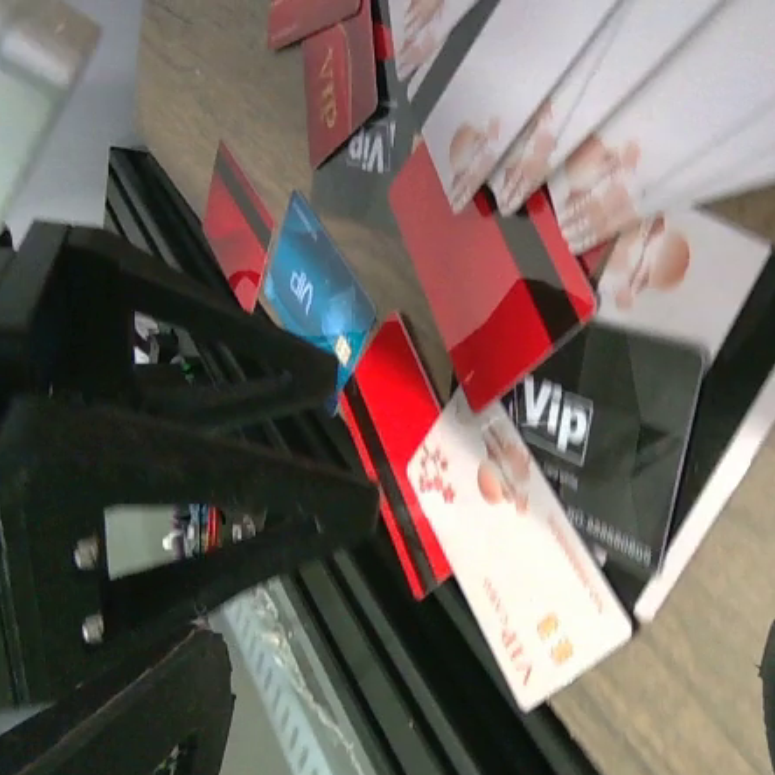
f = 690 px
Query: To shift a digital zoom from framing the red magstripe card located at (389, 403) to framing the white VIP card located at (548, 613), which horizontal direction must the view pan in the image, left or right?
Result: Right.
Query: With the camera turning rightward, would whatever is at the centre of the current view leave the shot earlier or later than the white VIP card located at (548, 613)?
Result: Earlier.
